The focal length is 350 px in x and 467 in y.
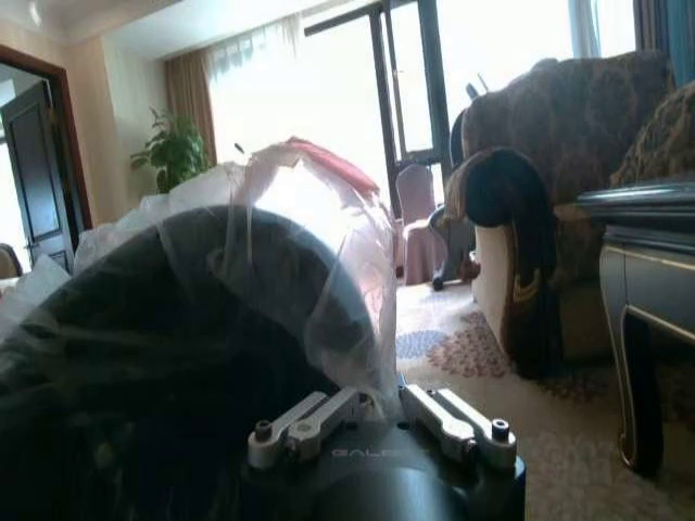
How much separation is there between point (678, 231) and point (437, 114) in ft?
11.180

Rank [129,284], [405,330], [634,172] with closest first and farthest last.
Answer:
[129,284]
[634,172]
[405,330]

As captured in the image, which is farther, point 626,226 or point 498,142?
point 498,142

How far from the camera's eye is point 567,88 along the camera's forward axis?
1690mm

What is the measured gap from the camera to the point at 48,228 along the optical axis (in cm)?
342.7

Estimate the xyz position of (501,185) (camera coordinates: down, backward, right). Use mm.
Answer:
(-219, -1240, 533)

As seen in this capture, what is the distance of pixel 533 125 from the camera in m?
1.696

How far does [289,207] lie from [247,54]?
435.5 centimetres

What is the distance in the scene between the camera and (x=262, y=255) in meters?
0.190

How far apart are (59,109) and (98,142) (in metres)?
0.401

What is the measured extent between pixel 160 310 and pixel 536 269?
50.86 inches

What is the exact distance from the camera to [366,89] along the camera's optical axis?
3.974 metres

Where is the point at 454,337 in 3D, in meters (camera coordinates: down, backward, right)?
(0.268, -1.827, 0.542)

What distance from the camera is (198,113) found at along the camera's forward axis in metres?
4.061

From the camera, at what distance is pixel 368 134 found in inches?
157.93

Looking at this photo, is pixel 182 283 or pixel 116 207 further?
pixel 116 207

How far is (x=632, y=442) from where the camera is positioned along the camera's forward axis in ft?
2.624

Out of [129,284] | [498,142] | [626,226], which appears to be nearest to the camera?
[129,284]

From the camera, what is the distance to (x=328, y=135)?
4.035 meters

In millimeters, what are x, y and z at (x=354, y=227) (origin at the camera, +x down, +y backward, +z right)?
(-18, -211, 3)

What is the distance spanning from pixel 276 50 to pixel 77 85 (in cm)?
192.5

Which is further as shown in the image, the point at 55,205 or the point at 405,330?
the point at 55,205

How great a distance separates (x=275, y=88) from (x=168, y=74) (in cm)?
127.5
